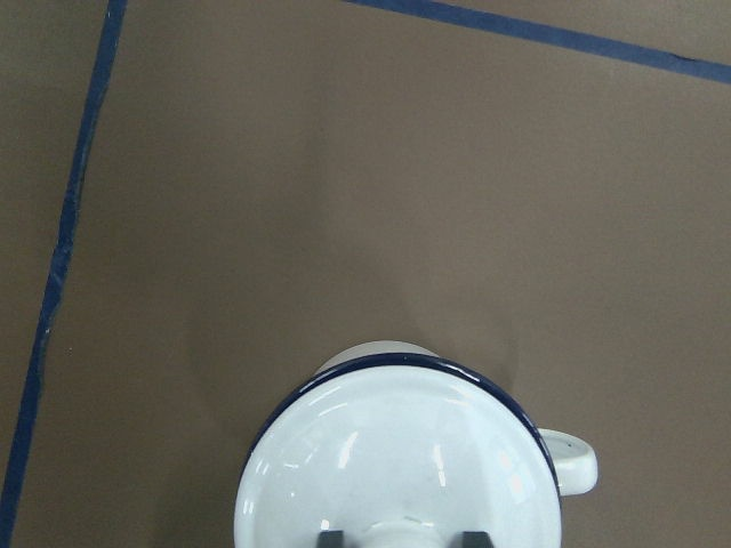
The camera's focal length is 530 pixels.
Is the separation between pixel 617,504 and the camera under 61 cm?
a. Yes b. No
a.
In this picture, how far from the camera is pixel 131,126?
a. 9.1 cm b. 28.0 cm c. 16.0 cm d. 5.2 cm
b.
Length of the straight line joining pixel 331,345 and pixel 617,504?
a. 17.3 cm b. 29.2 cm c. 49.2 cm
a.
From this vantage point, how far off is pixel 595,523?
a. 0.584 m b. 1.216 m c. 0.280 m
c.
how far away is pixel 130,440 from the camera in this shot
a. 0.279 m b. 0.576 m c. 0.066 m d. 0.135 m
a.
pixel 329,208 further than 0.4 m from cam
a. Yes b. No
b.
